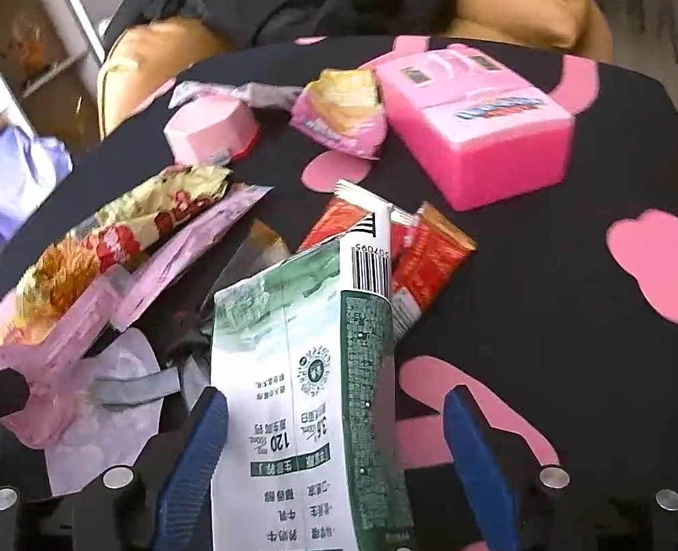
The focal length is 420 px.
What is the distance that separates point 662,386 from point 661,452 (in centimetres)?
2.8

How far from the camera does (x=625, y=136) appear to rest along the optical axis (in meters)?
0.23

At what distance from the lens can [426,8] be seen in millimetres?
441

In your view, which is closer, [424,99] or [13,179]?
[424,99]

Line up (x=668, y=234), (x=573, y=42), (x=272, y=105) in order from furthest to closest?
(x=573, y=42)
(x=272, y=105)
(x=668, y=234)

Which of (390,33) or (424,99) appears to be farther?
(390,33)

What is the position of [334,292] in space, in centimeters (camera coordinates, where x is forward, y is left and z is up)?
(12.4, 0.1, -0.5)

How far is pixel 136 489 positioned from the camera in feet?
0.22

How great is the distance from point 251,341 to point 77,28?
6.219 feet

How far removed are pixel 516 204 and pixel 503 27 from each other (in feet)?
1.04

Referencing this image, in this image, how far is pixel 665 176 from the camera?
0.660 feet

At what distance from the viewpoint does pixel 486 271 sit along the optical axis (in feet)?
0.60

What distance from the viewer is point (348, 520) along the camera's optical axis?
0.09 meters

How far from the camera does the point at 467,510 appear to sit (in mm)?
121

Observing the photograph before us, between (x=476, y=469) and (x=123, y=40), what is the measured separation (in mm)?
703

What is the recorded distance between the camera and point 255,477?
11.2 centimetres

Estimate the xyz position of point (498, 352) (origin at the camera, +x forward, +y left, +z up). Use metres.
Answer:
(0.157, -0.063, -0.030)

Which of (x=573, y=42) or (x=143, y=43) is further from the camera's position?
(x=143, y=43)

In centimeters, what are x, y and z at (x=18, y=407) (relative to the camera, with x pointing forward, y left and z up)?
(13.0, 13.3, -5.4)

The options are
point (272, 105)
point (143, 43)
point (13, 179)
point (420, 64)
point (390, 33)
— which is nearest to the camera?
point (420, 64)

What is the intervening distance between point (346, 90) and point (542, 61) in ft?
0.63

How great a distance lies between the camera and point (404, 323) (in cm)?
16.4

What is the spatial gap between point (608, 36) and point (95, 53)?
1.81 metres
